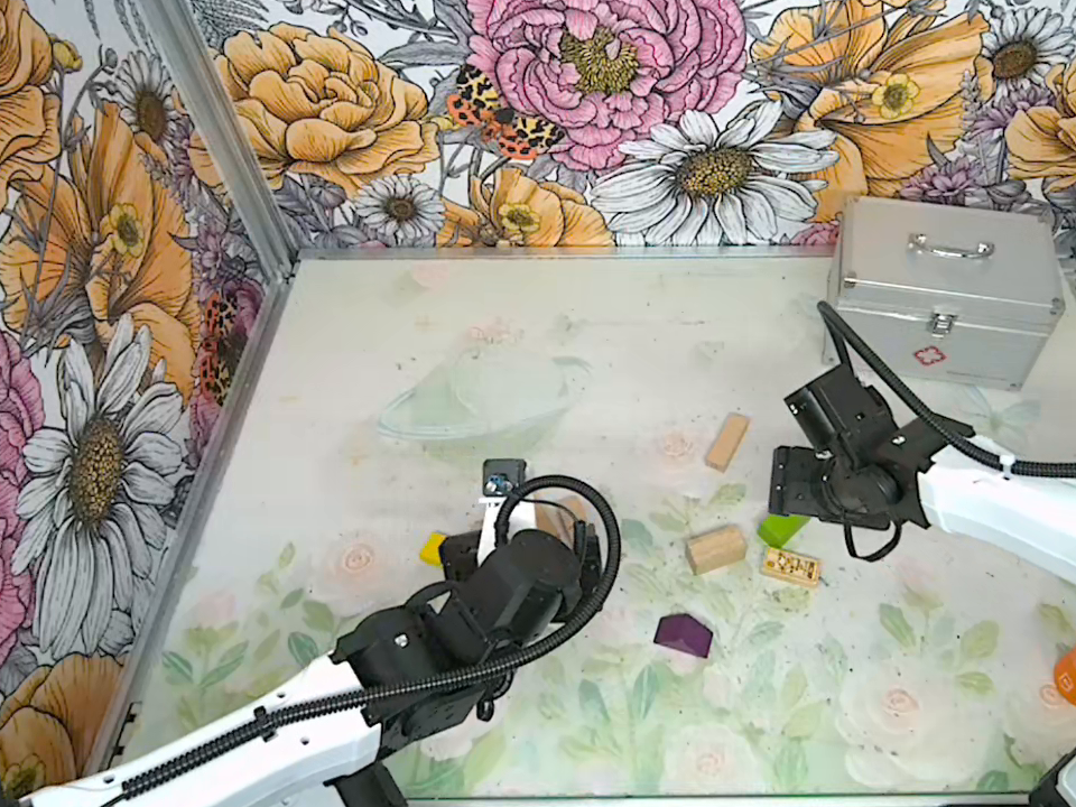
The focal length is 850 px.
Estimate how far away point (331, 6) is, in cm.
98.5
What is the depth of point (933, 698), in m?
0.849
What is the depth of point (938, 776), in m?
0.802
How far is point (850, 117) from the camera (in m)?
1.101
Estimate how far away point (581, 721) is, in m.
0.828
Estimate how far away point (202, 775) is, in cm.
47.7
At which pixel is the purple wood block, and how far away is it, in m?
(686, 633), 0.877 m
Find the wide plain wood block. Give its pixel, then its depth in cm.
(711, 546), 92.0 cm
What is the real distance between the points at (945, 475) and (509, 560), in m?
0.313
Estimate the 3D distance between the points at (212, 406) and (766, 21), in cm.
84.8
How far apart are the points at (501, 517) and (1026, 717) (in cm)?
56.5
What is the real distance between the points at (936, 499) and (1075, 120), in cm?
73.4
